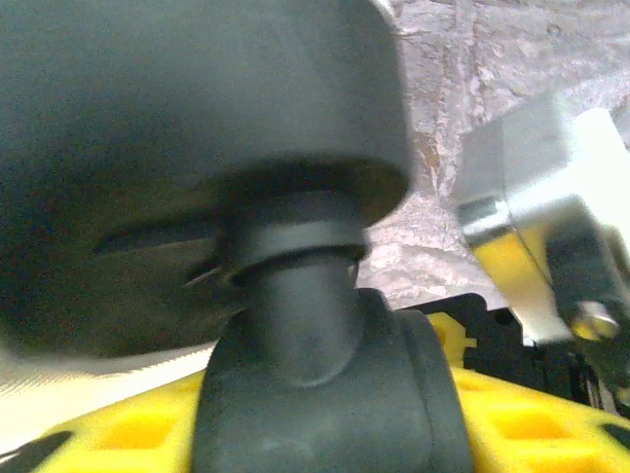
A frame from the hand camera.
What's the distance from my viewpoint to point (x=340, y=308), in cm?
6.6
Point (x=340, y=308) from point (x=251, y=160), distance, in cm?
2.8
Give the depth of point (x=353, y=342) relative to the camera. (Unit: cm)
6.6
Point (x=474, y=82) vs point (x=263, y=341): is the first one farther from the camera? Yes or no?
yes
What's the range from the camera to point (x=228, y=400), in cm?
6.5
depth of point (x=343, y=263)
(Unit: cm)
6.9
